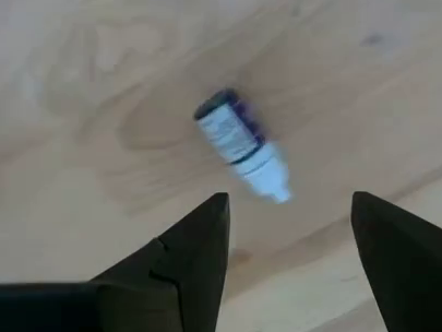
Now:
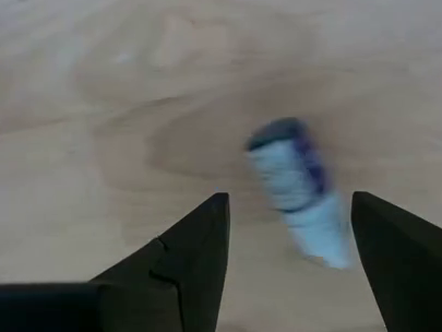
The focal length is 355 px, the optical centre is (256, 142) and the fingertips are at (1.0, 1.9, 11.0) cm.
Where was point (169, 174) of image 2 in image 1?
[143, 152]
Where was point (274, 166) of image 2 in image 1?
[219, 128]
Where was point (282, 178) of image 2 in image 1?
[227, 136]
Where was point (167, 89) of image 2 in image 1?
[118, 85]
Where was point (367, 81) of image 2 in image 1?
[271, 29]
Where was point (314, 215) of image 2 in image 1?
[257, 160]
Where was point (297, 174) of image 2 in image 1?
[238, 130]
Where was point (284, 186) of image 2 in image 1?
[230, 142]
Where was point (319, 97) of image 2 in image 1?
[238, 55]
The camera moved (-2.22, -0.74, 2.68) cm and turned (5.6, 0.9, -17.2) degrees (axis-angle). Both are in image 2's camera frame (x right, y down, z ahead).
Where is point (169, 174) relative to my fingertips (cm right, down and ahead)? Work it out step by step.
In image 1: (143, 152)
Lens distortion: small
Corrected for the turn = (143, 152) rotated by (-5.6, -0.9, 17.2) degrees = (133, 151)
Shift in x = 133 − 169 = -36 px
Pixels from centre = 133 − 256 = -123 px
Depth = (focal length × move right − pixels from centre × move ahead) ÷ shift = (355 × (-2.22) − (-123) × 2.68) ÷ (-36) = (-788.1 − (-329.64)) ÷ (-36) = -458.46 ÷ (-36) = 12.7 cm
Right of the camera = (x − centre x) × depth ÷ focal length = (169 − 256) × 12.7 ÷ 355 = -3.1 cm
Down from the camera = (y − centre y) × depth ÷ focal length = (174 − 142) × 12.7 ÷ 355 = 1.1 cm
Offset = (right, down, depth) − fingertips = (-3.1, 1.1, 12.7) − (1.0, 1.9, 11.0) = (-4.1, -0.8, 1.7) cm
Between the fingers? no
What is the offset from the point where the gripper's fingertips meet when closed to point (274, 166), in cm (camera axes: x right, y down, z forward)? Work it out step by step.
In image 1: (219, 128)
Lens distortion: small
Corrected for the turn = (219, 128) rotated by (-5.6, -0.9, 17.2) degrees = (214, 151)
Shift in x = 214 − 274 = -60 px
Pixels from centre = 214 − 256 = -42 px
Depth = (focal length × move right − pixels from centre × move ahead) ÷ shift = (355 × (-2.22) − (-42) × 2.68) ÷ (-60) = (-788.1 − (-112.56)) ÷ (-60) = -675.54 ÷ (-60) = 11.3 cm
Right of the camera = (x − centre x) × depth ÷ focal length = (274 − 256) × 11.3 ÷ 355 = 0.6 cm
Down from the camera = (y − centre y) × depth ÷ focal length = (166 − 142) × 11.3 ÷ 355 = 0.8 cm
Offset = (right, down, depth) − fingertips = (0.6, 0.8, 11.3) − (1.0, 1.9, 11.0) = (-0.4, -1.1, 0.3) cm
Between the fingers? maybe
